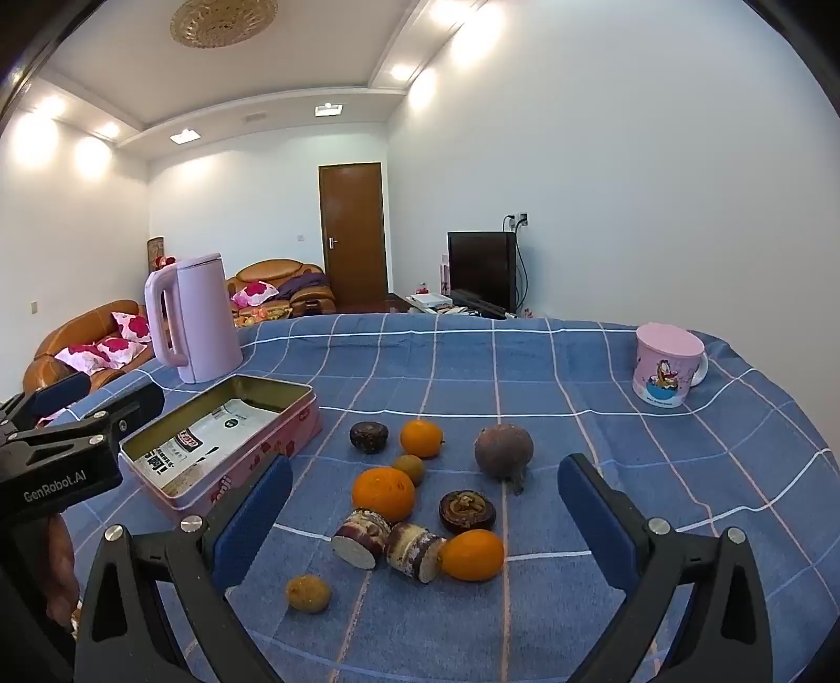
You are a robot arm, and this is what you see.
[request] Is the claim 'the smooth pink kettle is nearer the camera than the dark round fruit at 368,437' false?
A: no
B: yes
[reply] B
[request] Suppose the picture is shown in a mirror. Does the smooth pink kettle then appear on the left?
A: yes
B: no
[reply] B
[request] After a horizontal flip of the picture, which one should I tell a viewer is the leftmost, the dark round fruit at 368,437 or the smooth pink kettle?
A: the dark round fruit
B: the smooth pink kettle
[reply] A
